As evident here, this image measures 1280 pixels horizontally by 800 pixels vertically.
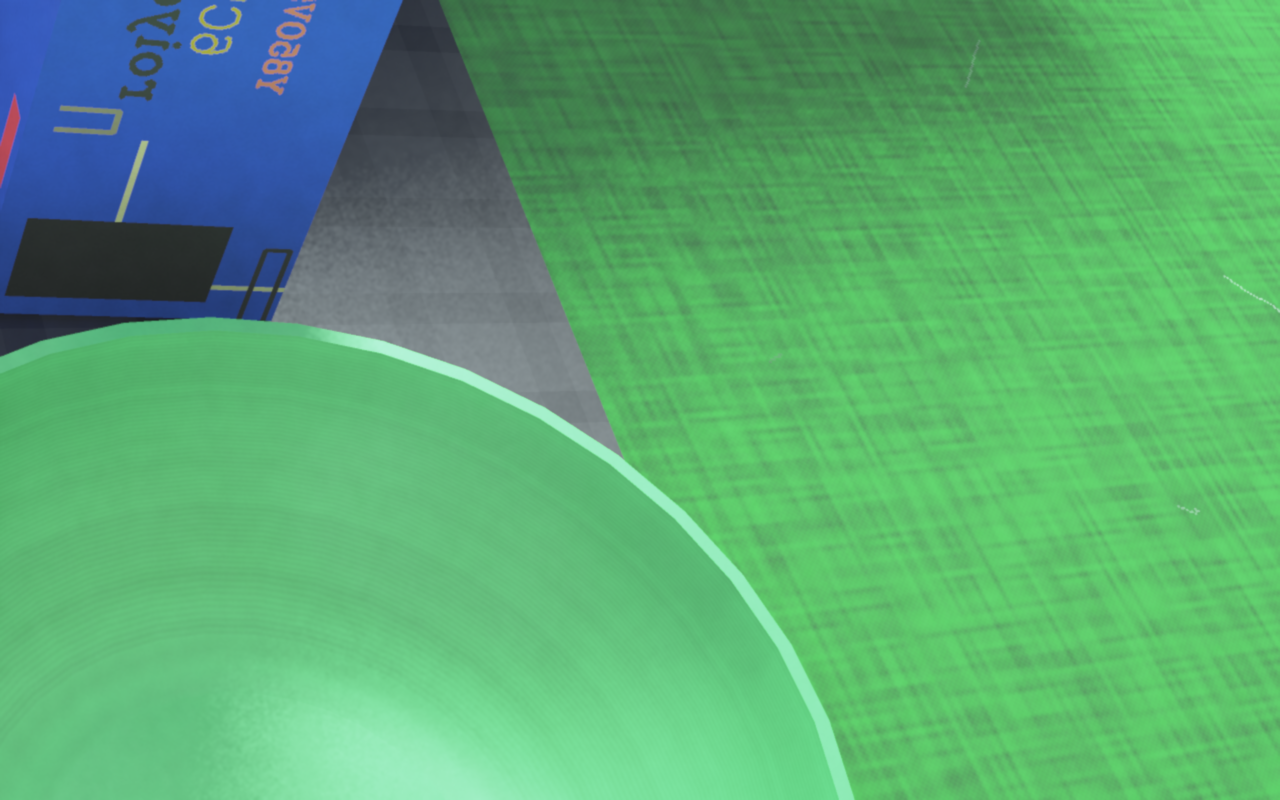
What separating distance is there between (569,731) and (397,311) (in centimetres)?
11.2

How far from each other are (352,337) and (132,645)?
67 millimetres

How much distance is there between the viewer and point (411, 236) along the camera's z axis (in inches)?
21.95

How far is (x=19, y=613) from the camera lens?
444 mm

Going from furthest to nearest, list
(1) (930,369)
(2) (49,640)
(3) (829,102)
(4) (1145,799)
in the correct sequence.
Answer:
(3) (829,102), (1) (930,369), (4) (1145,799), (2) (49,640)

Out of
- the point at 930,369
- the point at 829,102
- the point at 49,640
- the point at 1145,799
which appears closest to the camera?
the point at 49,640

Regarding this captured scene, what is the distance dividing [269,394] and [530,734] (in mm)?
77

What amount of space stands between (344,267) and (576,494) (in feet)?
0.313

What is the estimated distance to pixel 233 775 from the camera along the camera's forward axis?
0.449 metres

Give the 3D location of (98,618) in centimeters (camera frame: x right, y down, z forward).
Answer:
(-9.4, 3.8, 45.4)

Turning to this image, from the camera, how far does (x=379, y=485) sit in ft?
1.564

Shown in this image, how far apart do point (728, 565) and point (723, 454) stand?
0.085 meters

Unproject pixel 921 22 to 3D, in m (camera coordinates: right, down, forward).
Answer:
(0.074, -0.099, 0.683)

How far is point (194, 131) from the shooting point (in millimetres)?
476

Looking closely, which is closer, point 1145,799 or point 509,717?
point 509,717

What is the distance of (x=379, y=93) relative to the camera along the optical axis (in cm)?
58.3

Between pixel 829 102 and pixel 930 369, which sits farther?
pixel 829 102

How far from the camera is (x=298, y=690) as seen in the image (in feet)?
1.527

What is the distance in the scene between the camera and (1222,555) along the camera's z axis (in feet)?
1.938

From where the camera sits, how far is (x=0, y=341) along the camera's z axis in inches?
19.57

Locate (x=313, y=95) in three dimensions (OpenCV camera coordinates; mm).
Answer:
(-60, -56, 478)

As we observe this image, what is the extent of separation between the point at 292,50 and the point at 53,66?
42 mm

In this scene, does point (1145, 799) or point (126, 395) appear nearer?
point (126, 395)
